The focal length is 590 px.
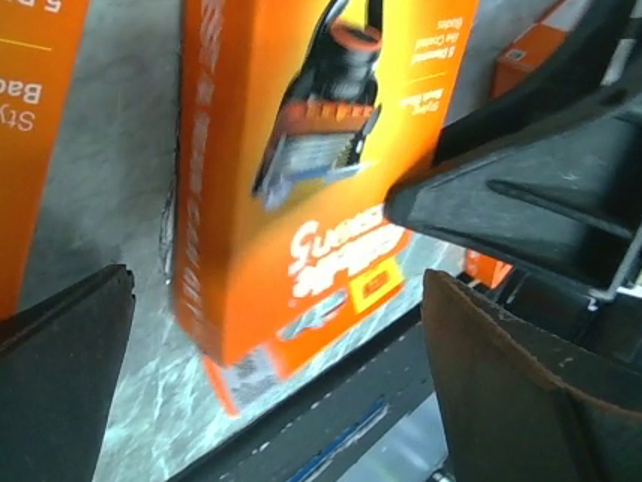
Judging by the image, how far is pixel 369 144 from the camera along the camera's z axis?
178 mm

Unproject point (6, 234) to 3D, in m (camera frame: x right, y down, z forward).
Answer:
(-0.052, -0.001, 0.095)

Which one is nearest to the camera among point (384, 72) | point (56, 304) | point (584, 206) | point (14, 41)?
point (14, 41)

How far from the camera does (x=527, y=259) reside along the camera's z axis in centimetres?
20.5

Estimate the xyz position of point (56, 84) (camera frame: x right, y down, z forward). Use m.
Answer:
(-0.041, -0.024, 0.089)

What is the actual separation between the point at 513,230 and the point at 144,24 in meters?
0.14

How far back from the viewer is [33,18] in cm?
8.1

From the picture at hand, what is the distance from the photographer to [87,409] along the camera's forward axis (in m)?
0.12

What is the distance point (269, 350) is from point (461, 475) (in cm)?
9.5

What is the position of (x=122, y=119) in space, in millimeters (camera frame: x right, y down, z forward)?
(-46, -28, 132)

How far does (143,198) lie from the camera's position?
0.15 m

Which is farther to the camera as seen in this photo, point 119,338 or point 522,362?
point 119,338

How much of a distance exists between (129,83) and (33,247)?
0.04 m

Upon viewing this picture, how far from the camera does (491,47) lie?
0.27m

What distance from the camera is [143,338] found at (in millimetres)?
180

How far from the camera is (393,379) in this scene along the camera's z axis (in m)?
0.40

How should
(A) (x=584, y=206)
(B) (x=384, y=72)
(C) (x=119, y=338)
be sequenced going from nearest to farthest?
(C) (x=119, y=338) < (B) (x=384, y=72) < (A) (x=584, y=206)

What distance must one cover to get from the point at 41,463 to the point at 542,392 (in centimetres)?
8.2

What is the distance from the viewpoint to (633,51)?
0.19 meters

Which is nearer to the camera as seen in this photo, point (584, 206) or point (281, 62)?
point (281, 62)

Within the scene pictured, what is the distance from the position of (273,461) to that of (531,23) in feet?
0.85

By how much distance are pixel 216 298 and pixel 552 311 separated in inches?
14.91

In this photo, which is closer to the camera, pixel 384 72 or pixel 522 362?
pixel 522 362
